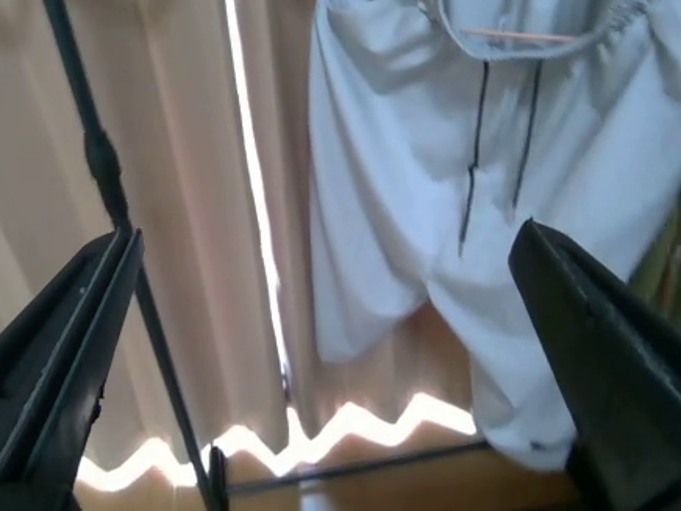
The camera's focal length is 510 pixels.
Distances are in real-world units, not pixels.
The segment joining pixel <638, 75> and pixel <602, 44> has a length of 4.3 centimetres.
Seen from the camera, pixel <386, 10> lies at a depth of 60.5 centimetres.
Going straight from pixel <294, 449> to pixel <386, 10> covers 98.7 centimetres.
